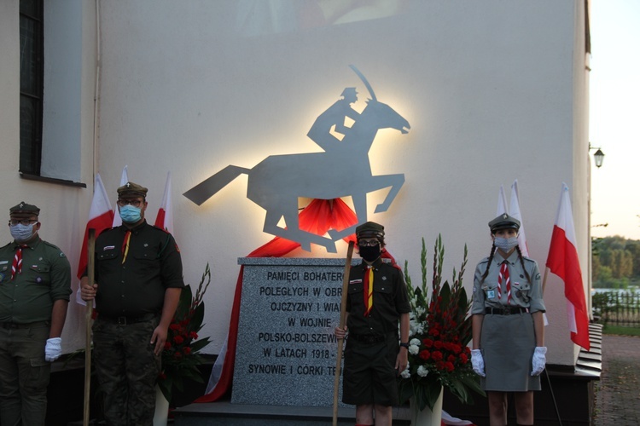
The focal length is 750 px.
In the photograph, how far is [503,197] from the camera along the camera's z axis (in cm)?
612

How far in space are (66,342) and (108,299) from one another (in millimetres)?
1884

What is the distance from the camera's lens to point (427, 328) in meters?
5.57

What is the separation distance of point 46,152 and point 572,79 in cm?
479

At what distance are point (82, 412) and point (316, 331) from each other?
2.19 meters

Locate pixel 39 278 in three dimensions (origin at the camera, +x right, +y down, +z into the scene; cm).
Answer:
(-195, 45, 520)

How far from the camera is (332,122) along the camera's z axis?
6.78m

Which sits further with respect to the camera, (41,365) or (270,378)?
(270,378)

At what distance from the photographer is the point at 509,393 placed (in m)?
6.01

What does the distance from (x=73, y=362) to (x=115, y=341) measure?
5.14ft

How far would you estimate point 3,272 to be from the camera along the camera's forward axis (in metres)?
5.17

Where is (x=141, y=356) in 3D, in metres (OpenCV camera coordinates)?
(-1.21, 0.97, 5.06)

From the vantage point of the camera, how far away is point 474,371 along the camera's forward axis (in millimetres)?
5496

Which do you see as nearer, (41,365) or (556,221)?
(41,365)

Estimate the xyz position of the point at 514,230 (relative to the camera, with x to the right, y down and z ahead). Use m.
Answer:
(1.30, 0.12, 4.96)

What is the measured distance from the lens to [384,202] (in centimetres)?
658

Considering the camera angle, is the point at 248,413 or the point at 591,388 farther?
the point at 591,388

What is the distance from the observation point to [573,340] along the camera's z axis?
19.6 ft

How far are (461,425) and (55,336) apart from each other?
3156 mm

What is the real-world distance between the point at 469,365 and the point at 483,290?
32.5 inches

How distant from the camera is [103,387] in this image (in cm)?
511
